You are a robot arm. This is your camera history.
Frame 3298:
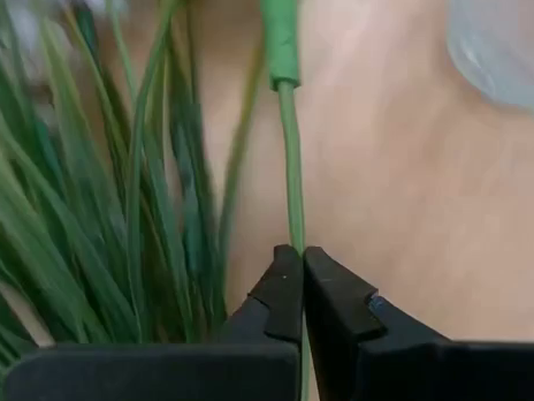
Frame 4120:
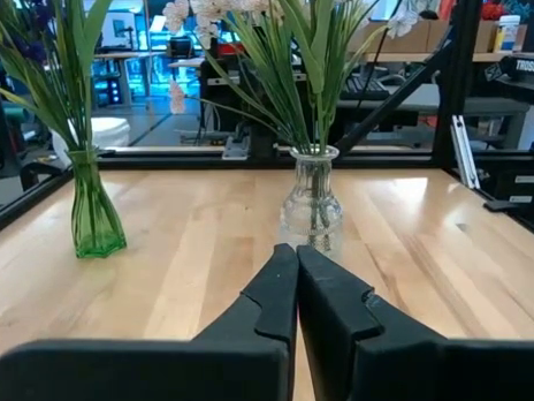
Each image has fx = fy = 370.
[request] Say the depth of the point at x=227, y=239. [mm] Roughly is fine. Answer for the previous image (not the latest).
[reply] 116 mm
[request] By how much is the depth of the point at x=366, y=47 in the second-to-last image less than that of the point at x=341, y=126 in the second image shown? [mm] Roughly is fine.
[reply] 1040 mm
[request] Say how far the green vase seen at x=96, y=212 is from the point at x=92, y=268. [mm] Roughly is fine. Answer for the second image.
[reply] 64 mm
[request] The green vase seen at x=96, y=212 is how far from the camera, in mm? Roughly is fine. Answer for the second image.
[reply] 432 mm
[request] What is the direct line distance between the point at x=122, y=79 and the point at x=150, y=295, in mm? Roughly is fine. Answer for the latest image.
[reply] 5094 mm
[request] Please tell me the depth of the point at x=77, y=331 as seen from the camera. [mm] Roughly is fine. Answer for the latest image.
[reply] 326 mm
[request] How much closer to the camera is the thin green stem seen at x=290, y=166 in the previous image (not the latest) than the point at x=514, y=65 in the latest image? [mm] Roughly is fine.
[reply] 751 mm
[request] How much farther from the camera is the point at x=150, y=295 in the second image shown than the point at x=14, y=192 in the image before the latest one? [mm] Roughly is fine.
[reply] 257 mm
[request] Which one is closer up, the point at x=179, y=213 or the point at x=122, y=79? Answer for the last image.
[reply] the point at x=179, y=213
